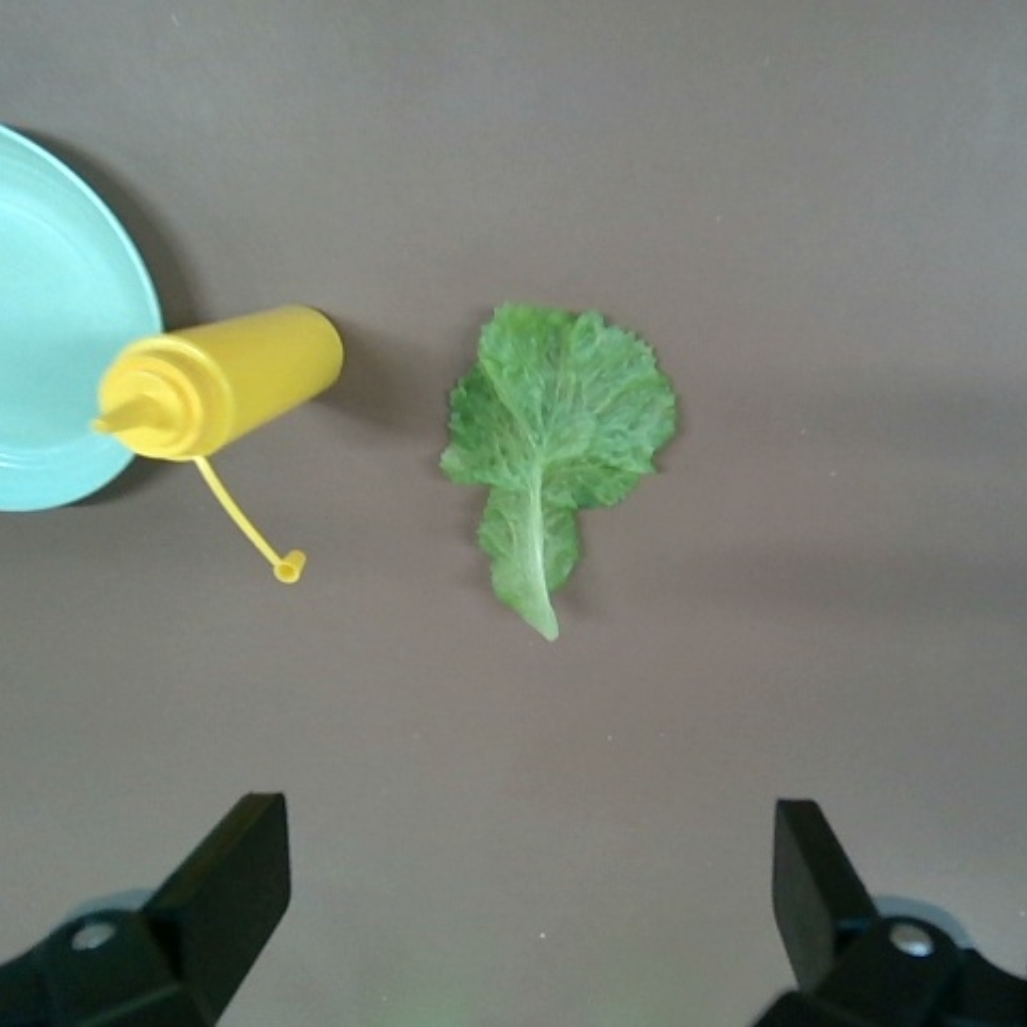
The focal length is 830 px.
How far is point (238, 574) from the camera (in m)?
0.483
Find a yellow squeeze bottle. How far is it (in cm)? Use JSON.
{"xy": [182, 394], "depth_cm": 29.3}
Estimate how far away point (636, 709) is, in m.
0.506
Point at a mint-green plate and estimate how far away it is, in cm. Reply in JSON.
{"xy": [28, 289], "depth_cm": 42.3}
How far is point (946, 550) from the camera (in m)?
0.464
